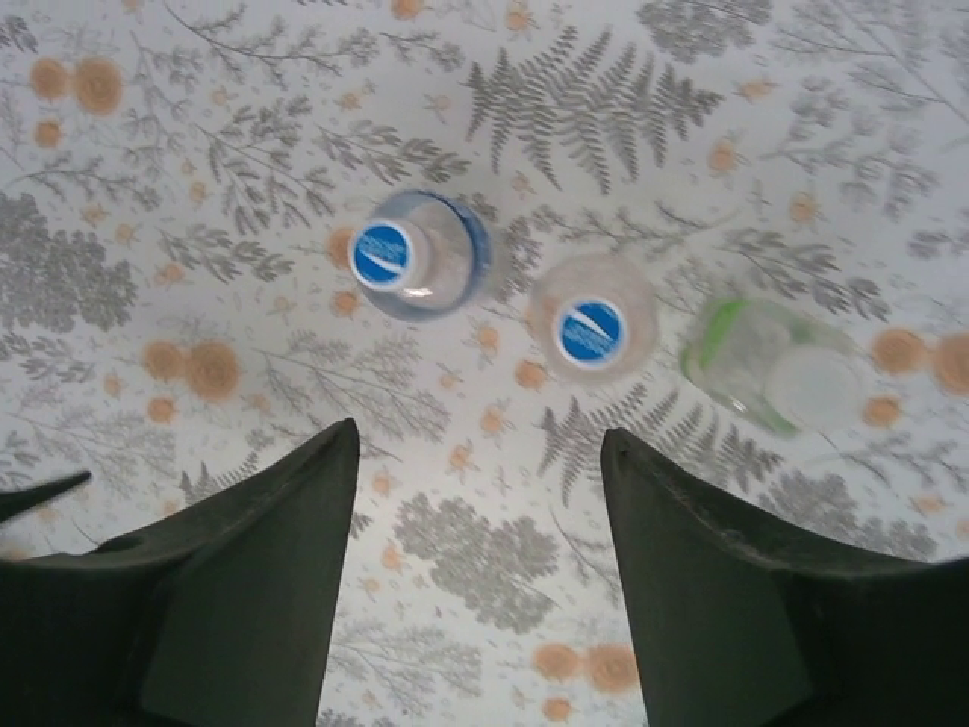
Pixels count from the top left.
**Question:** Report the distance the blue-label bottle @ x=417, y=255 lies ahead of the fingertips along the gripper's heading. (Unit: cm)
**Answer:** 11.0 centimeters

**Question:** Looking at this frame, how far are the fingertips from the white cap @ x=818, y=388, in cm?
**Answer:** 30.2 centimeters

**Question:** How much further along its pointing direction must the tool tip go to reach the level of the green-tinted bottle @ x=750, y=362, in cm?
**Answer:** 16.4 centimeters

**Question:** How far should the hand move laterally to line up with the blue-label bottle @ x=417, y=255, in cm?
**Answer:** left: 2.8 centimeters

